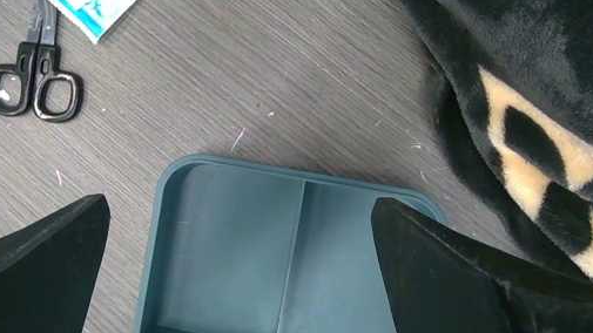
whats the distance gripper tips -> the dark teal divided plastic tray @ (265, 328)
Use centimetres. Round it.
15 centimeters
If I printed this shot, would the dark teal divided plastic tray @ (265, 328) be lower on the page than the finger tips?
yes
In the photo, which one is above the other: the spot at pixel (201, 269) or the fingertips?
the fingertips
